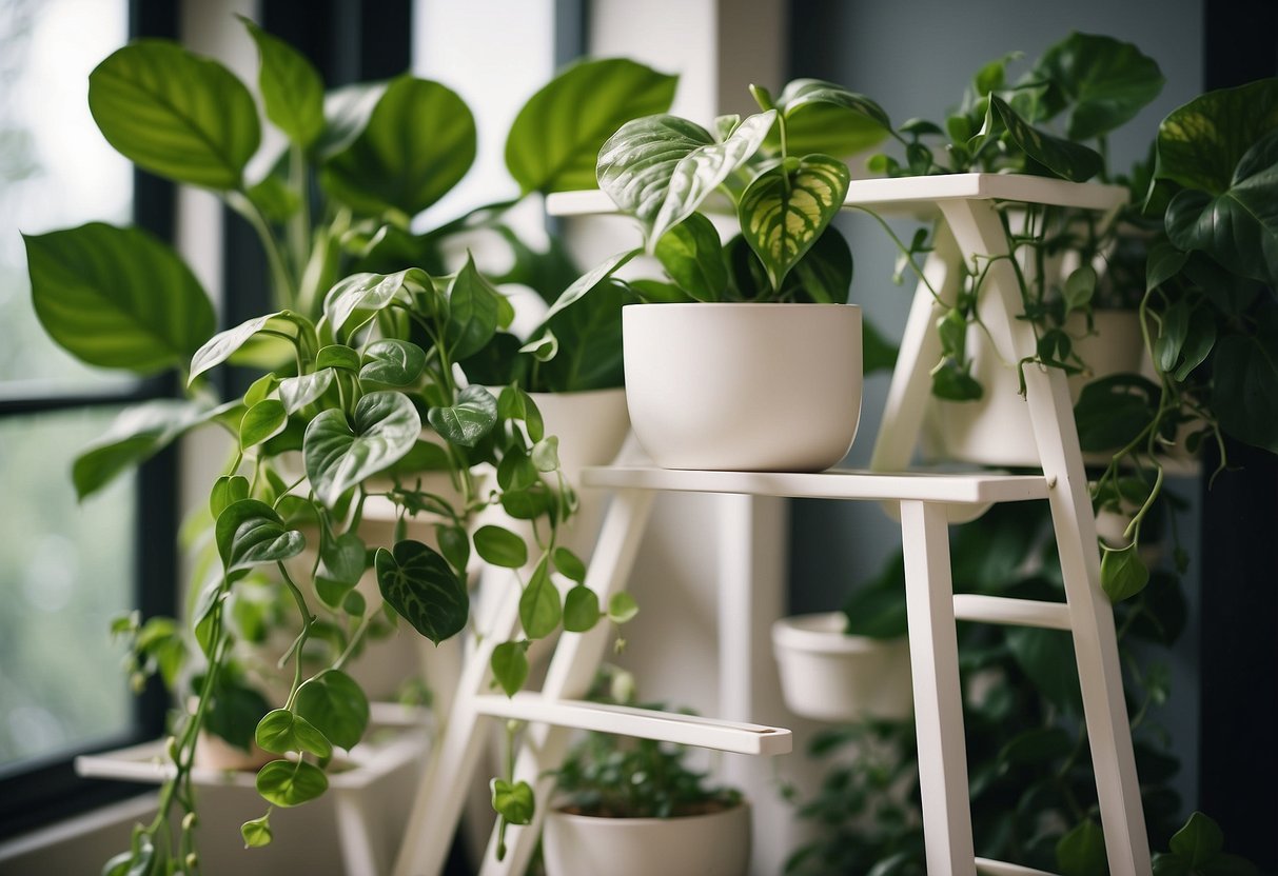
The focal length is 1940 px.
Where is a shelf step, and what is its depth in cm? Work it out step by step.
Location: (640, 724)
Edges: (475, 701), (792, 744)
Size in the image = √((792 − 475)² + (744 − 701)²) = 320 px
Actual size ≈ 21.0 cm
Distance from the camera = focal length × actual size / size in the image = 1940 × 21.0 / 320 = 127.3 cm
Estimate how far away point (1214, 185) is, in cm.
127.3
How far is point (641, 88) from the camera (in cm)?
155.8
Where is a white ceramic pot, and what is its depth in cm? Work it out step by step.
Location: (744, 384)
Edges: (626, 379), (859, 390)
Size in the image = √((859 − 626)² + (390 − 379)²) = 233 px
Actual size ≈ 15.0 cm
Distance from the camera = focal length × actual size / size in the image = 1940 × 15.0 / 233 = 124.9 cm
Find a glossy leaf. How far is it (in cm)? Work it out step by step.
Location: (118, 296)
Edges: (28, 256), (204, 337)
Size in the image = √((204 − 28)² + (337 − 256)²) = 194 px
Actual size ≈ 14.9 cm
Distance from the camera = focal length × actual size / size in the image = 1940 × 14.9 / 194 = 149.0 cm
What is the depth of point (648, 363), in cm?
126.9
